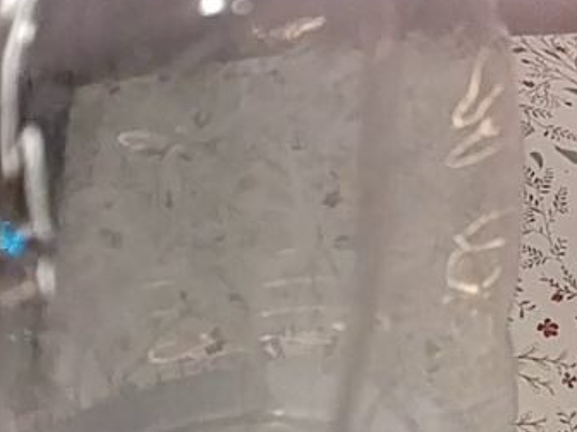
As far as I can tell, the surface at (574,424) is thirty-six centimetres from the camera.
The surface at (562,395) and the surface at (524,247) sit about fourteen centimetres from each other.
The depth of the surface at (528,292) exceeds that of the surface at (562,395) by six centimetres.
The distance from the camera to the surface at (524,247) is forty-six centimetres.
